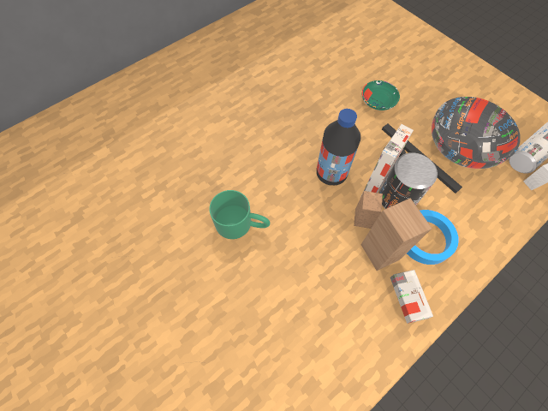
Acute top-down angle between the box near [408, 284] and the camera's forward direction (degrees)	13
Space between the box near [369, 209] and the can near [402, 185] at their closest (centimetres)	2.4
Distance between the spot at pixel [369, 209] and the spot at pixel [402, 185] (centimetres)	7.0
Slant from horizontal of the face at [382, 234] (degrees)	90
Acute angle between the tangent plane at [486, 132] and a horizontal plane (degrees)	36
